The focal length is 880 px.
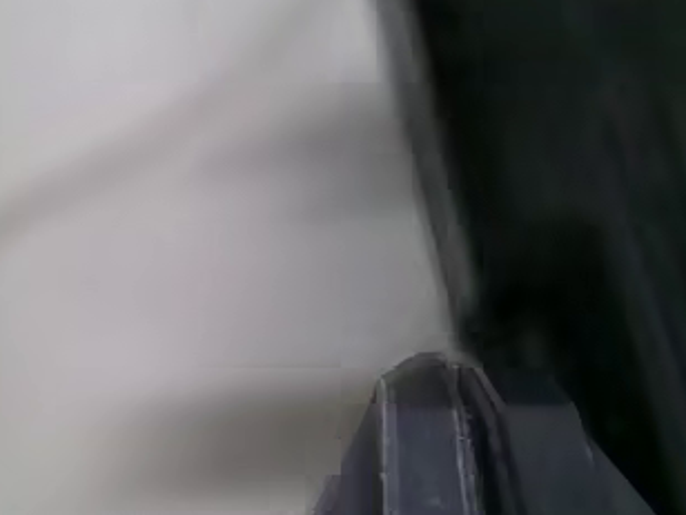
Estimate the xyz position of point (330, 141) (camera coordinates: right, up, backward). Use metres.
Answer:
(-0.002, 0.018, -0.139)

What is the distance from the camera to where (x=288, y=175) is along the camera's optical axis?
0.139 metres

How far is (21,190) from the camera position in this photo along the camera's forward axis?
0.141m

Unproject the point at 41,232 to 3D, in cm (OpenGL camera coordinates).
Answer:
(-4.8, 0.4, -13.8)

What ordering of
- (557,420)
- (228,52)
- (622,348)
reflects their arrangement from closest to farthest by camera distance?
(557,420)
(622,348)
(228,52)

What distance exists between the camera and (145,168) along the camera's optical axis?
5.59 inches

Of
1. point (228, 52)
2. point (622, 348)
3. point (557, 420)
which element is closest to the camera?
point (557, 420)

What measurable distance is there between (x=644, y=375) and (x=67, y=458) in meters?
0.080

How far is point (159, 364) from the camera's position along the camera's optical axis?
131mm

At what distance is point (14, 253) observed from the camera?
137 mm

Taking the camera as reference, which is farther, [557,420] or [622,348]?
[622,348]

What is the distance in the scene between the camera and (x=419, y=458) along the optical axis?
7.1 cm

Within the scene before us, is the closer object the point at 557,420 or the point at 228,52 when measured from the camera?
the point at 557,420

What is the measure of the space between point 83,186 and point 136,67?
0.073ft

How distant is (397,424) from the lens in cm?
7.5

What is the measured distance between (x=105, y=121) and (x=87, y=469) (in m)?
0.057

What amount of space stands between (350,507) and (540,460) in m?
0.016

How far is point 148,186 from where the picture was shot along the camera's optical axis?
0.462 feet

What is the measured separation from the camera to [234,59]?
0.482 feet

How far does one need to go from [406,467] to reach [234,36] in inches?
3.82

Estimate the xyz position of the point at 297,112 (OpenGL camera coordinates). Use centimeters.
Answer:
(-0.7, 2.3, -14.2)
